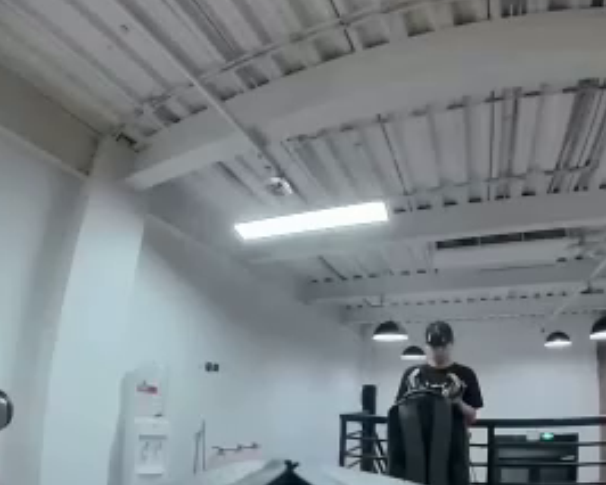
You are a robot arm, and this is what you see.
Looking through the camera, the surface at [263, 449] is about 3.79 m away.
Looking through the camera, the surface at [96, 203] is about 2.28 m away.
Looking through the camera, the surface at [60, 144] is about 2.21 m away.
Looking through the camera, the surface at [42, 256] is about 2.06 m away.
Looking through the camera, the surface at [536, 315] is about 4.84 m away.
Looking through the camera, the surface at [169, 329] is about 2.98 m away.
